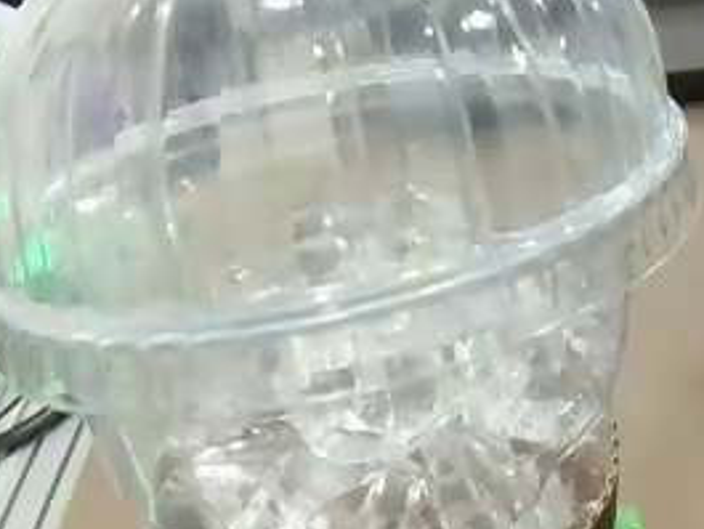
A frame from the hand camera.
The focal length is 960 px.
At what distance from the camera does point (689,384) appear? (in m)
Close to 0.373 meters.
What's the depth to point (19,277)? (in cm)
It's 8.8 centimeters away.
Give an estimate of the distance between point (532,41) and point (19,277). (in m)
0.052 meters
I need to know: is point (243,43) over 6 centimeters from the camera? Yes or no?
yes
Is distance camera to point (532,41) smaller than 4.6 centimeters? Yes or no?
no
